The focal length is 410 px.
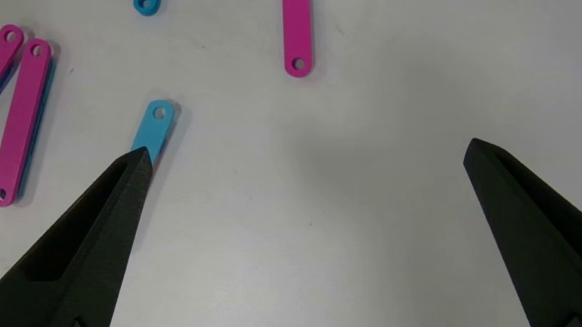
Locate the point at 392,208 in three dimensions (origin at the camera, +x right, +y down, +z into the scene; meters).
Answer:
(0.072, 0.032, 0.294)

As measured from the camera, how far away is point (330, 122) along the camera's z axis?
0.991 ft

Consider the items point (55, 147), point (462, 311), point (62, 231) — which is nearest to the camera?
point (62, 231)

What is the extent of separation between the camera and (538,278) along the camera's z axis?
0.302ft

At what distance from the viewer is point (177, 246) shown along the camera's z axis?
11.65 inches

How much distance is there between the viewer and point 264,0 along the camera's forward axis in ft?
1.030

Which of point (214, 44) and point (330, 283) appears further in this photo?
point (214, 44)

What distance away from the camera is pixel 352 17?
310 millimetres

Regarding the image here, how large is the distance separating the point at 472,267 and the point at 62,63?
1.122ft

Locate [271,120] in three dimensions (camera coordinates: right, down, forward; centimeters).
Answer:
(-1.5, -3.1, 30.4)

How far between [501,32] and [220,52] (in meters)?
0.208

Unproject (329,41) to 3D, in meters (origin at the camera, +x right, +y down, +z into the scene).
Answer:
(0.028, -0.091, 0.309)

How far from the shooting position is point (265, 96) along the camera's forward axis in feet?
1.004

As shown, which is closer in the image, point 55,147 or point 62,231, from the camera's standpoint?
point 62,231

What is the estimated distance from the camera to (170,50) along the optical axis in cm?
31.2

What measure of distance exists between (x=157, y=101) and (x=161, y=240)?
102 mm

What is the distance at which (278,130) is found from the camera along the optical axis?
0.993ft

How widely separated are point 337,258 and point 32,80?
264mm

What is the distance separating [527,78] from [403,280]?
0.171m

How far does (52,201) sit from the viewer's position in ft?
0.996

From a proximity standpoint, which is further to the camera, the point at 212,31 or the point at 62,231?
the point at 212,31

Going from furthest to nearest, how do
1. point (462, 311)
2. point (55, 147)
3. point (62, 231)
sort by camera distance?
point (55, 147) → point (462, 311) → point (62, 231)

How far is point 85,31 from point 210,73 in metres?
0.107
